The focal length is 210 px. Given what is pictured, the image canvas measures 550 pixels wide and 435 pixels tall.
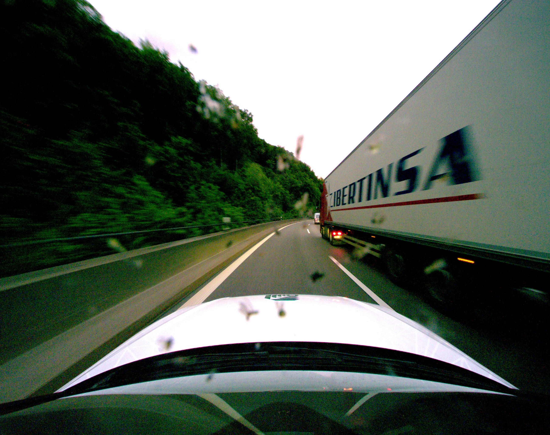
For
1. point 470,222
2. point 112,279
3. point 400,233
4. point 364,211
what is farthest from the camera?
point 364,211

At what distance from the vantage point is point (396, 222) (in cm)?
451

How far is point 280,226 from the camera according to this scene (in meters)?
28.4

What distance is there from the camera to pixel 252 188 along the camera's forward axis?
195 ft

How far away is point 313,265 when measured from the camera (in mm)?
6507

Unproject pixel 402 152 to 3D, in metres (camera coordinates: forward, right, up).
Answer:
(4.18, 2.51, 1.28)

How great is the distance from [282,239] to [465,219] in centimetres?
1177

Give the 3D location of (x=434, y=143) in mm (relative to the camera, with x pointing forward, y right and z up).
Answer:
(3266, 2476, 1142)

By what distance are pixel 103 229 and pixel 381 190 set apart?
26.1m

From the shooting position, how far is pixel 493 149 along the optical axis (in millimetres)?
2335

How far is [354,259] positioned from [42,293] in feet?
24.7

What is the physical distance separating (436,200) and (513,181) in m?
1.11

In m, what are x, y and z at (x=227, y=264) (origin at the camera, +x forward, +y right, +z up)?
(6.56, -1.65, -1.52)

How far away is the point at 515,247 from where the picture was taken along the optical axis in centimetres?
213

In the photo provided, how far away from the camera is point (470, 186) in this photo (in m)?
2.66

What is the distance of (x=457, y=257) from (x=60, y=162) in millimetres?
39312

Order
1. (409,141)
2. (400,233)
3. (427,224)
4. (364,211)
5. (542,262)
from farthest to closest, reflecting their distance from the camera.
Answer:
(364,211)
(400,233)
(409,141)
(427,224)
(542,262)

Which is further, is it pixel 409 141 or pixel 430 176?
pixel 409 141

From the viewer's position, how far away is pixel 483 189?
8.10 feet

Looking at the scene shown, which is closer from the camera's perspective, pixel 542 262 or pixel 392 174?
pixel 542 262

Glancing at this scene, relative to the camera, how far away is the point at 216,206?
38.2 meters

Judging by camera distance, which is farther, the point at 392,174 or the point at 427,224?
the point at 392,174

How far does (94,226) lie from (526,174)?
92.4ft
